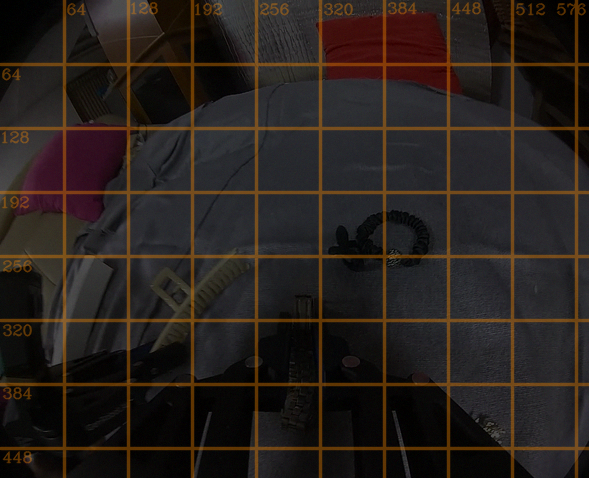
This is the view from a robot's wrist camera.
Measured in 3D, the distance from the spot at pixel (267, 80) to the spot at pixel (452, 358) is 103.6 cm.
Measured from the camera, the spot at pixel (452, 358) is 10.4 cm away.
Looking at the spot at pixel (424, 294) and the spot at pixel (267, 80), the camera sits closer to the spot at pixel (424, 294).
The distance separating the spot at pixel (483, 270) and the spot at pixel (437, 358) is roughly 7.4 cm.
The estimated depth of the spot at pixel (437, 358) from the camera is 10.8 cm.
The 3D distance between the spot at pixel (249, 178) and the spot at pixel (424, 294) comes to 27.2 cm.
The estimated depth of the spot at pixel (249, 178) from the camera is 30.7 cm.
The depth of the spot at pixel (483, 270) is 12.4 cm.
